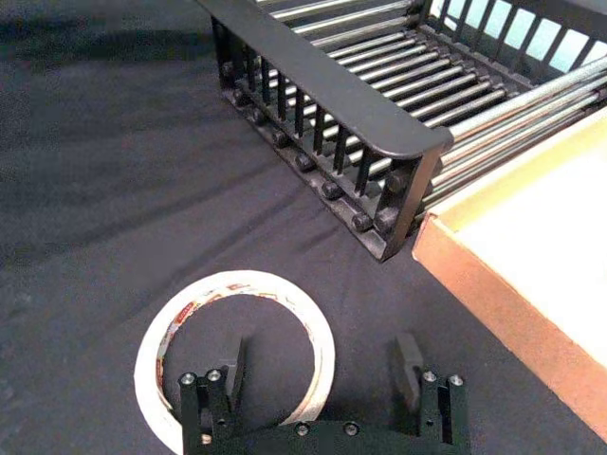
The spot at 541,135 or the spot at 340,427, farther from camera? The spot at 541,135.
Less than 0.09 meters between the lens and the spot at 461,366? No.
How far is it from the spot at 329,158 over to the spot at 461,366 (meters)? 0.152 meters.
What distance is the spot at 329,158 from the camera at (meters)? 0.259 meters.
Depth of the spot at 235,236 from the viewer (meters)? 0.236 meters.
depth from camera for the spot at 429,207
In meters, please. 0.224 meters.
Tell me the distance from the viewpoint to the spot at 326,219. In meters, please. 0.247 meters.
